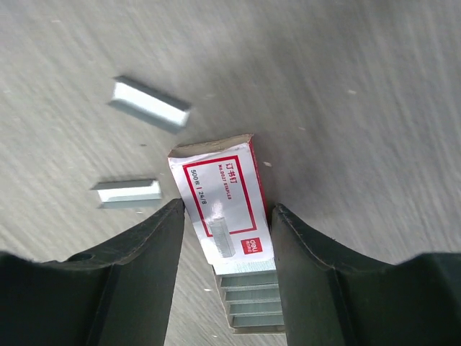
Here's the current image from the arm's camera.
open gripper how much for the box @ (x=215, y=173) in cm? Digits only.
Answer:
3.8
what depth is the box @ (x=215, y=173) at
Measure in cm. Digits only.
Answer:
13.0
